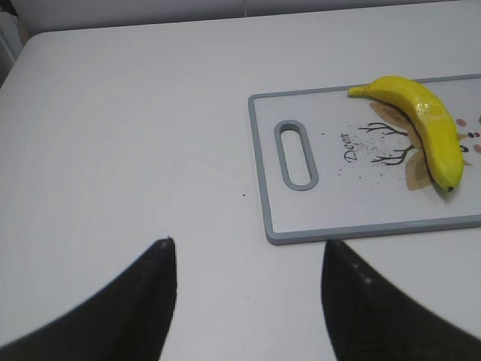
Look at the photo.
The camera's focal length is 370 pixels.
Query: Should the camera swing right or left to carry the plastic banana seen at (425,124) away from the centre of the view?
Result: Left
Query: With the least rotation, the arm should get the plastic banana seen at (425,124) off the edge of the image. Should the camera yaw right or left?
Result: Left
